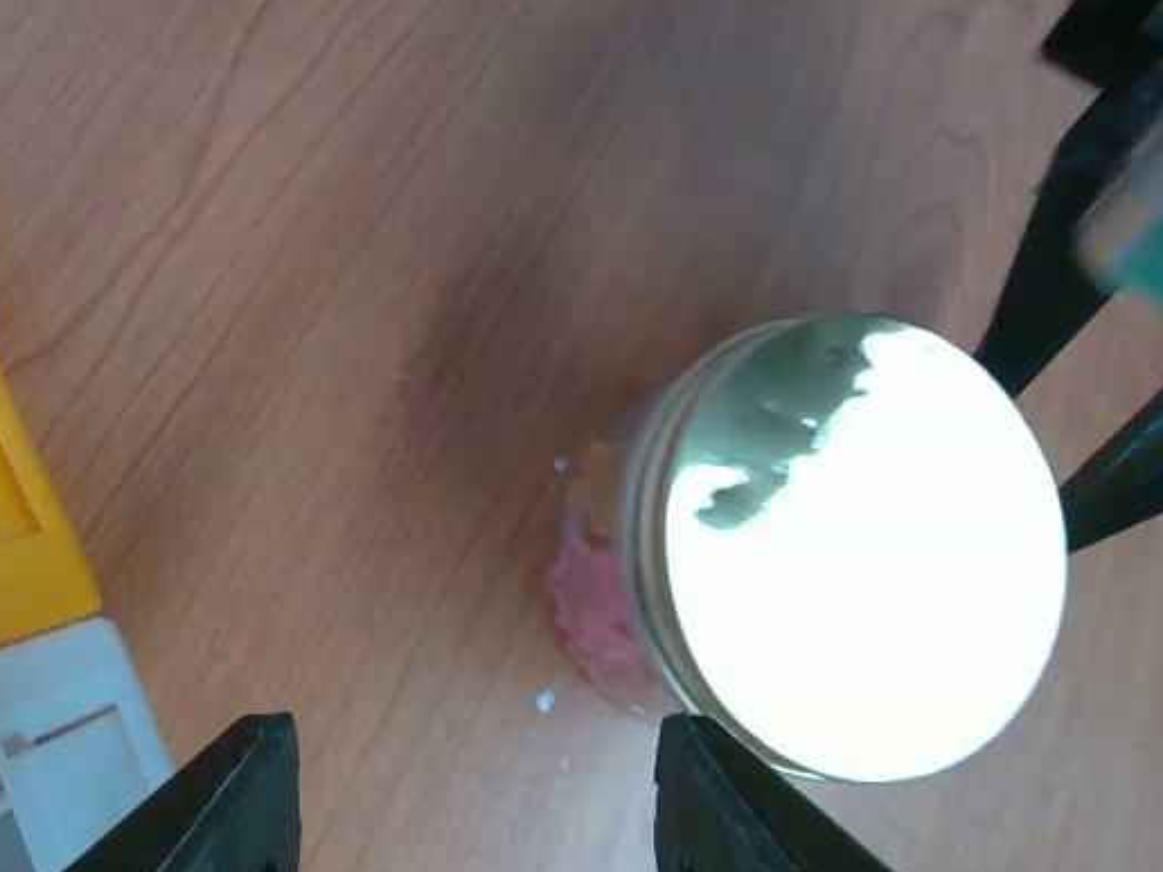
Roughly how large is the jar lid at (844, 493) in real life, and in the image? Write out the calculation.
Actual size ≈ 7.7 cm
Edge pixels: (844, 316), (844, 778)
Size in the image = 778 - 316 = 462 px
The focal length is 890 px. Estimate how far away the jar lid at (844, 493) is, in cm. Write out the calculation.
Depth = focal length · actual size / size in the image = 890 · 7.7 / 462 = 14.8 cm
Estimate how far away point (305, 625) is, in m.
0.193
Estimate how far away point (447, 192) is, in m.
0.222
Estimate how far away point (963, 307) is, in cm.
25.5
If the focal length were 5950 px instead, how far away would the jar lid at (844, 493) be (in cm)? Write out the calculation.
Depth = focal length · actual size / size in the image = 5950 · 7.7 / 462 = 99.2 cm
